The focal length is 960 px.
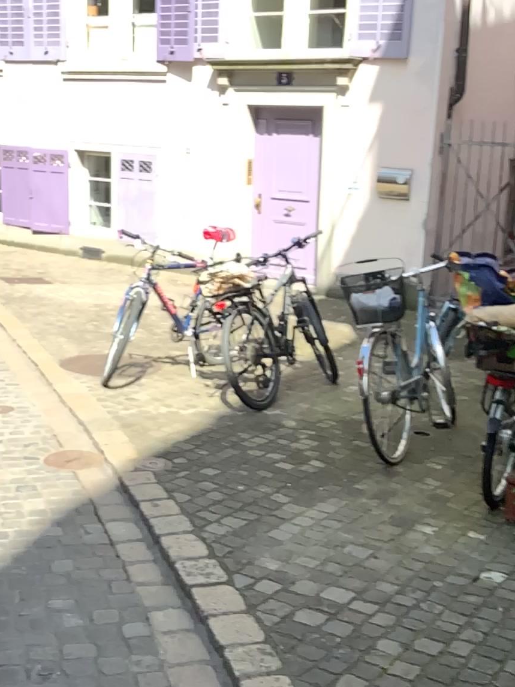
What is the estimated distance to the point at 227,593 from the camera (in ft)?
11.2

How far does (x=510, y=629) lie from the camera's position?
129 inches

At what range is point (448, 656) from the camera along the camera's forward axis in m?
3.05

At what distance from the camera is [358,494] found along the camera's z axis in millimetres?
4479

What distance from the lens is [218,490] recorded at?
4404 millimetres

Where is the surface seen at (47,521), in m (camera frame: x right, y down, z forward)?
(-0.87, 0.74, 4.00)

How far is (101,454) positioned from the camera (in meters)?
4.84

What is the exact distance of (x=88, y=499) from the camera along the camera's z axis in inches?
167

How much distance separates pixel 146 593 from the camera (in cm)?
340

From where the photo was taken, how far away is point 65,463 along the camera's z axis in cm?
470
